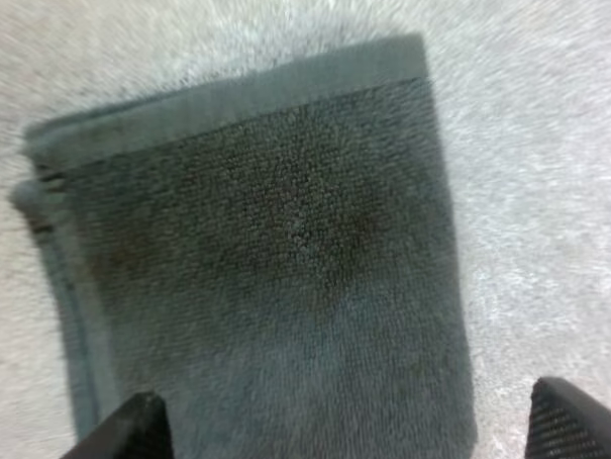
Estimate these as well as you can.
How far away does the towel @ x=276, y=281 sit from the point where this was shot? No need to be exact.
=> 9 inches.
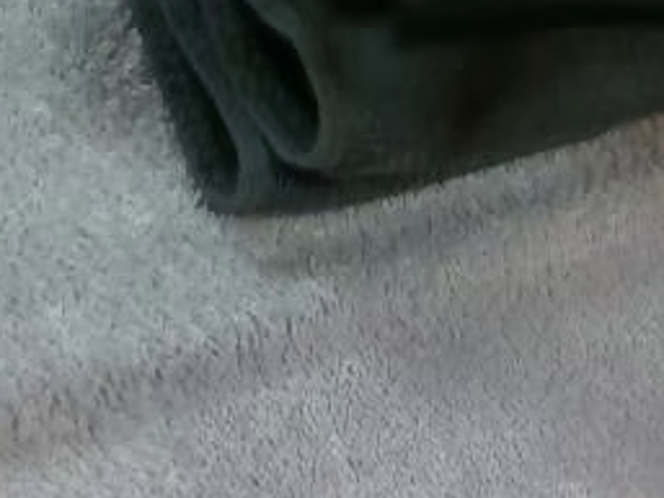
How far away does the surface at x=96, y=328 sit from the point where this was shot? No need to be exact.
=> 14 inches.
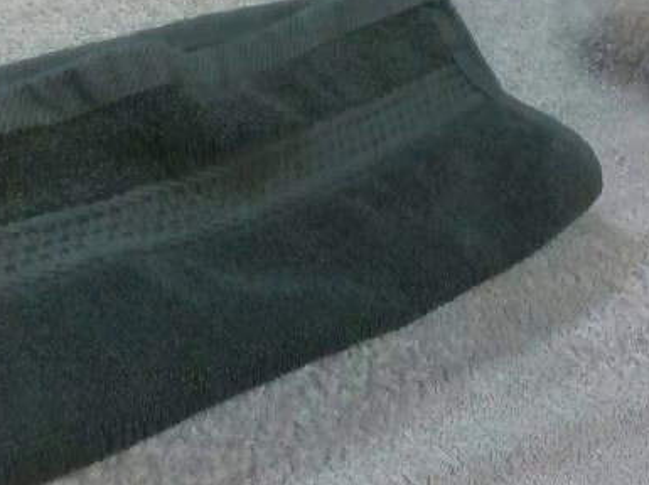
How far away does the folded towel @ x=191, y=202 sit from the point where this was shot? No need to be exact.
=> 15 inches.
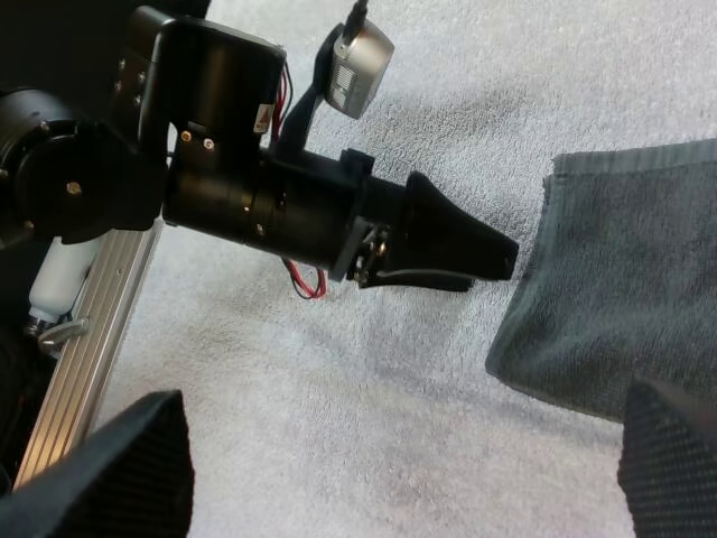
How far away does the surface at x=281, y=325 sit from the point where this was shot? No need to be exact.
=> 22 inches.
